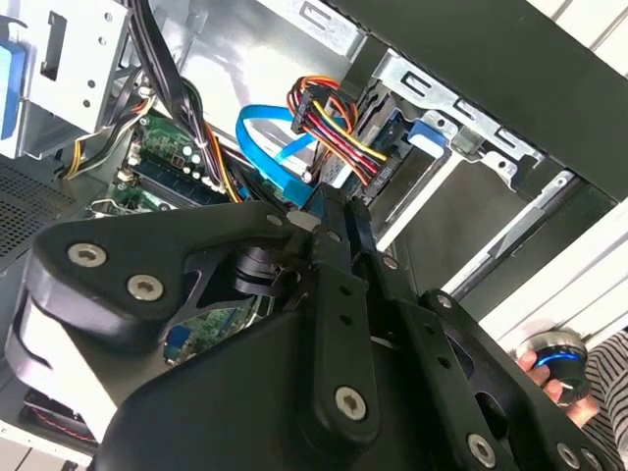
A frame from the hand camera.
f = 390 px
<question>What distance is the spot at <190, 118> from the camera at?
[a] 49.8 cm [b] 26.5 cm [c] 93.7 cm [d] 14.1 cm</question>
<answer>[b]</answer>
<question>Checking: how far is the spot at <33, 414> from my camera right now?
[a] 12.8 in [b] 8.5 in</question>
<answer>[a]</answer>
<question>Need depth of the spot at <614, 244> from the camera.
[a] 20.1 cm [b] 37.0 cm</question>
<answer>[b]</answer>
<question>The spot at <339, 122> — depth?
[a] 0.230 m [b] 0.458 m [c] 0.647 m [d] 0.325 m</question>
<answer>[a]</answer>
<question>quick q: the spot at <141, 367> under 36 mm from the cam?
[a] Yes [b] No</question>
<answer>[b]</answer>
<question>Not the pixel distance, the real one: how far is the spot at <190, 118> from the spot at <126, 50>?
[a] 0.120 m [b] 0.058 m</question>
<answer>[b]</answer>
